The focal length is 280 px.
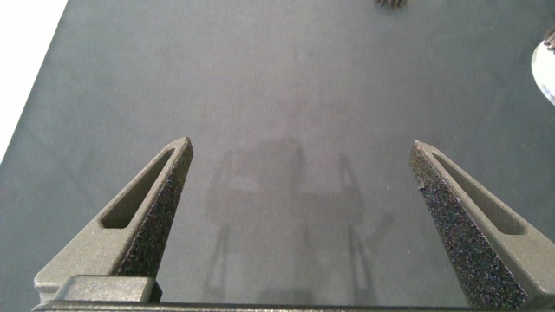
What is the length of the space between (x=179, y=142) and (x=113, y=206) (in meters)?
0.04

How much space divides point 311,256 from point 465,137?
182 mm

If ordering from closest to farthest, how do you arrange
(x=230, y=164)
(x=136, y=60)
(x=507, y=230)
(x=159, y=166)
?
(x=507, y=230), (x=159, y=166), (x=230, y=164), (x=136, y=60)

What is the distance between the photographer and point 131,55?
0.30m

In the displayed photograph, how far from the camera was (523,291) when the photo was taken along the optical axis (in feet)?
0.21

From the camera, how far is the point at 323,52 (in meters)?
0.30

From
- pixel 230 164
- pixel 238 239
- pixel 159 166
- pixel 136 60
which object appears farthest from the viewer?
pixel 136 60

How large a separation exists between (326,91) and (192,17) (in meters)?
0.18

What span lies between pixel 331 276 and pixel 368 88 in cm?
18.1

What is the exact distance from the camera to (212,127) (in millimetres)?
267

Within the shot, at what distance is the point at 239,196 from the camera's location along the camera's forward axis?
0.24 meters

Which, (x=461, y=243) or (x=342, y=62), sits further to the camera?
(x=342, y=62)

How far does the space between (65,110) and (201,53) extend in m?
0.15

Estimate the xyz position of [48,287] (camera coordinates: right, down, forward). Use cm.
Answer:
(-5.1, 2.9, 6.2)

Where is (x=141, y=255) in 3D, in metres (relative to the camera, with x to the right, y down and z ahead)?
(-0.037, 0.027, 0.077)

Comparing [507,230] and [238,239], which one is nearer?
[507,230]

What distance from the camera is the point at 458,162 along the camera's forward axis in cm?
25.1

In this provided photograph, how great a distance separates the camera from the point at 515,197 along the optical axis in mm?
238

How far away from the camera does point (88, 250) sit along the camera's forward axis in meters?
0.07

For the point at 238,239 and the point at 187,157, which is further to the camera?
the point at 238,239

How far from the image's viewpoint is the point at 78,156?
0.840 feet

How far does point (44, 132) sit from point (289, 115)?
234 millimetres

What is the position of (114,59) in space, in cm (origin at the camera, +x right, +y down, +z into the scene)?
(-17.5, -10.4, 30.1)
